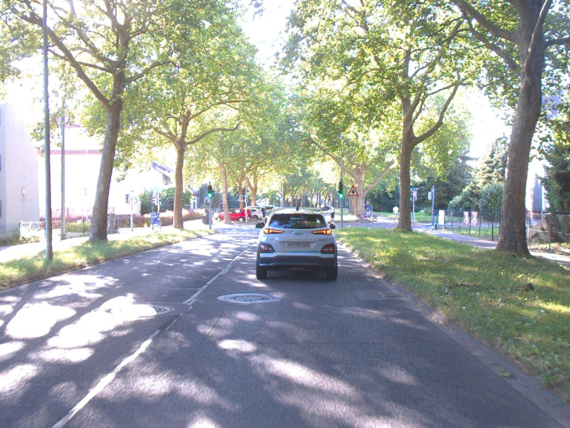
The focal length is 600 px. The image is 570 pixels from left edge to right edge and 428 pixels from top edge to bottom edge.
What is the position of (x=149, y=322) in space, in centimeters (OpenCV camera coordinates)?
(-189, 143, 841)

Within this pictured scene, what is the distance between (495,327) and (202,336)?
3.58 m

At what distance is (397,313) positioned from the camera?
29.7 ft

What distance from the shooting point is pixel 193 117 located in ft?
138

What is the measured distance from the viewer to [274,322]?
27.3 ft

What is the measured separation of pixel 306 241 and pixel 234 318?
449 centimetres

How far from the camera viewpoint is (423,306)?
9.80 m

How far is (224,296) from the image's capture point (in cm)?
1080

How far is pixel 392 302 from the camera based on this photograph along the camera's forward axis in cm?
1013

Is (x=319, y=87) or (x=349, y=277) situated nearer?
(x=349, y=277)

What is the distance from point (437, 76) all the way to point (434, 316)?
753 inches

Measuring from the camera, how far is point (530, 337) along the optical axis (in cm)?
660

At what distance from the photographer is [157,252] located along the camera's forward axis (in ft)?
71.4

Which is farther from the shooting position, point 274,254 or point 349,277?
point 349,277

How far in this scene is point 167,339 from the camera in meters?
7.20

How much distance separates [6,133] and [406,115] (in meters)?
24.7

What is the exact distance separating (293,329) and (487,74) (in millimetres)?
20375

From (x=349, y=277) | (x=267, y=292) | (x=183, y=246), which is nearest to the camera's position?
(x=267, y=292)

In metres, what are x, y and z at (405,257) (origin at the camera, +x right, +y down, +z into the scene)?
(3.35, 1.16, 16.72)

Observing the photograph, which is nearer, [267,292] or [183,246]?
[267,292]

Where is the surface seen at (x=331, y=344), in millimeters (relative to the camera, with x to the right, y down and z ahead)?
(537, 1437, 6959)

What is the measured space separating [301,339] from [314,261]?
5.56m

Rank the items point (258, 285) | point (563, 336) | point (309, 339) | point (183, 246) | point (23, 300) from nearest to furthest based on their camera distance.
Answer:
1. point (563, 336)
2. point (309, 339)
3. point (23, 300)
4. point (258, 285)
5. point (183, 246)
